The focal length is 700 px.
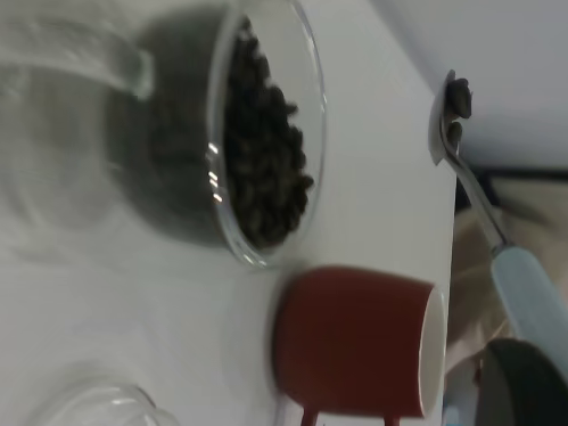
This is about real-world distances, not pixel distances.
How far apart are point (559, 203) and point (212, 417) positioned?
3.409ft

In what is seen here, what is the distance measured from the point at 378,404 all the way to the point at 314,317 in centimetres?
5.8

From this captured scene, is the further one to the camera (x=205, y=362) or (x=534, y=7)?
(x=534, y=7)

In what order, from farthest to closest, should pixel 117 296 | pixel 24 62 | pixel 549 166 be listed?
pixel 549 166
pixel 117 296
pixel 24 62

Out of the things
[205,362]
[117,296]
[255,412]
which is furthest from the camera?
[255,412]

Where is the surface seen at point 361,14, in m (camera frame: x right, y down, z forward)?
(0.059, -0.151, 0.536)

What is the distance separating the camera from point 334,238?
49.3 centimetres

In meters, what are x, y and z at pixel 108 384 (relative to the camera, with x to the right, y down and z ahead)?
(-0.067, 0.066, 0.268)

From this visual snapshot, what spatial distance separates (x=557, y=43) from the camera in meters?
0.702

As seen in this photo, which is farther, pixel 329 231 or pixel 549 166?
pixel 549 166

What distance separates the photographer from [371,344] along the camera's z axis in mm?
370

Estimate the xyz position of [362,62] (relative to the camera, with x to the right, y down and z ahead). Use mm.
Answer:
(61, -117, 543)

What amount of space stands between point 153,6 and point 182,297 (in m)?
0.125

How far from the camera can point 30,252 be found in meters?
0.228

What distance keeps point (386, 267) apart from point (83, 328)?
16.43 inches

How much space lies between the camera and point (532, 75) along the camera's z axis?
78.7 centimetres

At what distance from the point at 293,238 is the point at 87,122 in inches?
3.42

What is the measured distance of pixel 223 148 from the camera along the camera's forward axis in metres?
0.191

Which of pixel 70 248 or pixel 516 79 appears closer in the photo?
pixel 70 248

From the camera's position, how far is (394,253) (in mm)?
663

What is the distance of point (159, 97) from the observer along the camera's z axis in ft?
0.603

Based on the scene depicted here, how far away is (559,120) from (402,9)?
39.5 cm

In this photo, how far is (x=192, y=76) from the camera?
179mm
